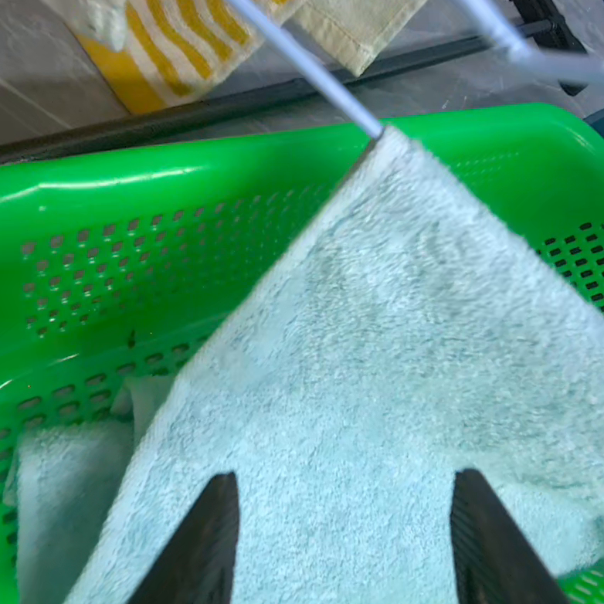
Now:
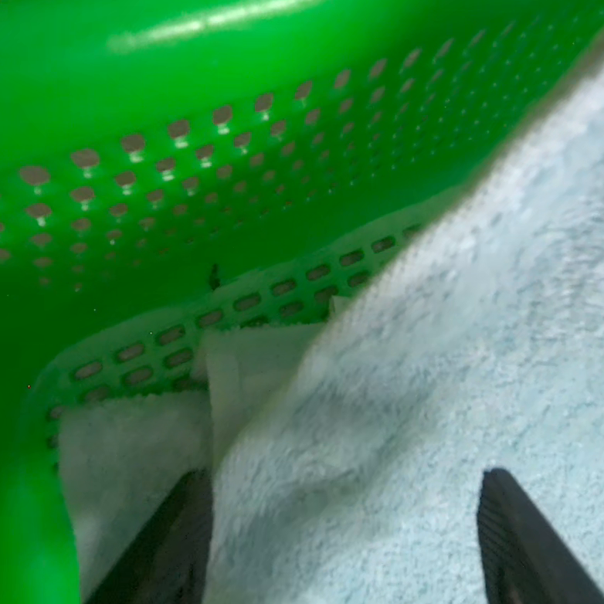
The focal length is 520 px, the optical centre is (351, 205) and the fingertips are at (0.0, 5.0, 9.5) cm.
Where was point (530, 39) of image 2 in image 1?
[316, 196]
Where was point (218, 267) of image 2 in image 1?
[135, 332]
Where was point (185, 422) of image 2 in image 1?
[110, 440]
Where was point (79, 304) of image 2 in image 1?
[38, 348]
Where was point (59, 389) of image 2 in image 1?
[6, 416]
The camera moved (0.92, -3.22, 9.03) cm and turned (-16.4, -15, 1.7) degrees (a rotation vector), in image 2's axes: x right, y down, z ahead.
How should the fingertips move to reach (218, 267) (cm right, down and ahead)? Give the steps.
Match in image 1: (135, 332)
Lens distortion: small, but non-square pixels can throw off triangulation
Depth by eye ~ 15.3 cm
Right of the camera = (x - centre x) * depth / focal length = (218 - 351) * 15.3 / 520 = -3.9 cm
Down from the camera = (y - centre y) * depth / focal length = (267 - 205) * 15.3 / 520 = 1.8 cm
Offset = (right, down, depth) - fingertips = (-3.9, 1.8, 15.3) - (0.0, 5.0, 9.5) = (-3.9, -3.2, 5.8) cm
Between the fingers? no
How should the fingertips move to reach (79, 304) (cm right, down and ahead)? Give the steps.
Match in image 1: (38, 348)
Lens distortion: small
Without the rotation = (38, 348) rotated by (16.4, 15, -1.7) degrees = (211, 194)
Parallax in x = 211 - 79 = 132 px
Pixels from centre = 211 - 351 = -140 px
Depth = (focal length * move right - pixels from centre * move ahead) / parallax = (520 * 0.92 - (-140) * 9.03) / 132 = (478.4 - (-1264.2)) / 132 = 1742.6 / 132 = 13.2 cm
Right of the camera = (x - centre x) * depth / focal length = (79 - 351) * 13.2 / 520 = -6.9 cm
Down from the camera = (y - centre y) * depth / focal length = (304 - 205) * 13.2 / 520 = 2.5 cm
Offset = (right, down, depth) - fingertips = (-6.9, 2.5, 13.2) - (0.0, 5.0, 9.5) = (-6.9, -2.5, 3.7) cm
Between the fingers? no
